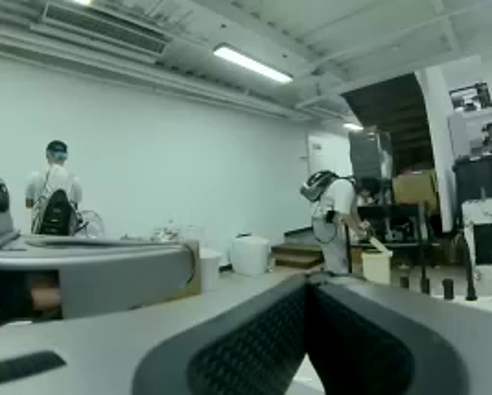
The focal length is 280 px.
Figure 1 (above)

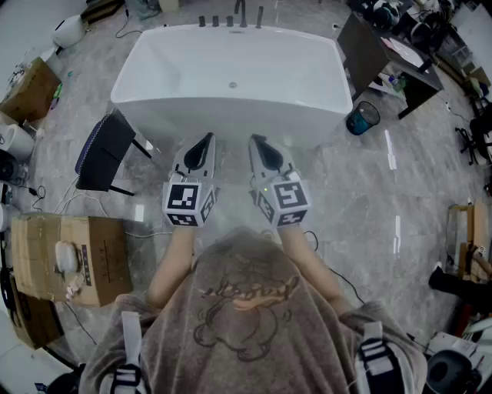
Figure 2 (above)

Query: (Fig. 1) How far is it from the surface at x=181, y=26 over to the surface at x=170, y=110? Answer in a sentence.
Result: A string stretched from the surface at x=181, y=26 to the surface at x=170, y=110 would measure 1.31 metres.
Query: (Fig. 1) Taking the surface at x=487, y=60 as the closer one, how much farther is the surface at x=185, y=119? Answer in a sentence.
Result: Relative to the surface at x=487, y=60, the surface at x=185, y=119 is further back by 1.68 metres.
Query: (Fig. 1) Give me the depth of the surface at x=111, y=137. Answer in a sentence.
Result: The photo places the surface at x=111, y=137 at a depth of 3.33 metres.
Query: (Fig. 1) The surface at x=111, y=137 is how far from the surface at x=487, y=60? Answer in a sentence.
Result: The vector from the surface at x=487, y=60 to the surface at x=111, y=137 has a length of 4.78 metres.
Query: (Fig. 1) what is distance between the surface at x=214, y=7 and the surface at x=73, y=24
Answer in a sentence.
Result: The 3D distance between the surface at x=214, y=7 and the surface at x=73, y=24 comes to 1.41 metres.
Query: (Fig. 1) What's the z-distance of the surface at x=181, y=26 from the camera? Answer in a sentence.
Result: Looking through the camera, the surface at x=181, y=26 is about 2.68 metres away.
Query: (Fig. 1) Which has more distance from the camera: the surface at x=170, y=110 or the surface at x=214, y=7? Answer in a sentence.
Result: Comparing how far the surface at x=214, y=7 and the surface at x=170, y=110 are from the camera, the farther is the surface at x=170, y=110.
